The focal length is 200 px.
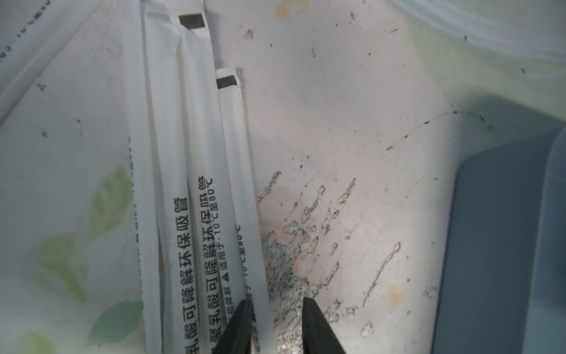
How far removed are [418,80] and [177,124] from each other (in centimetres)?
14.1

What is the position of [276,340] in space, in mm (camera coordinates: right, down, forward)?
(0, 75, 105)

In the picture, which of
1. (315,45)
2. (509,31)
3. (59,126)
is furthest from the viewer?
(509,31)

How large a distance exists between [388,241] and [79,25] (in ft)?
0.610

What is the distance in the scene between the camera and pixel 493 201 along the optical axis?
0.338 feet

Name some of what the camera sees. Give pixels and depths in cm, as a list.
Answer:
- loose straws (195,184): 9.8 cm

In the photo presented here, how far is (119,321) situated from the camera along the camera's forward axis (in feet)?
0.305

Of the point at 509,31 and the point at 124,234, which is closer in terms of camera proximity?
the point at 124,234

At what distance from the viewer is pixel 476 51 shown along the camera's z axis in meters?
0.128

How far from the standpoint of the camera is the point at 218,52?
0.330ft

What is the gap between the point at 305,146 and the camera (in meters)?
0.109

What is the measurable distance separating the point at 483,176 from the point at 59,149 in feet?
0.700

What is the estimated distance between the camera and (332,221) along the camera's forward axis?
11.2 cm

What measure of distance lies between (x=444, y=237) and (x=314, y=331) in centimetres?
10.9

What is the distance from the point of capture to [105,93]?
9.2 cm

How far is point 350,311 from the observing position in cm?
11.3

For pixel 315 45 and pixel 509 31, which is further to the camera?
pixel 509 31

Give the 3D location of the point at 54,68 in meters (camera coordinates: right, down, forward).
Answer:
(-0.099, -0.051, 0.088)
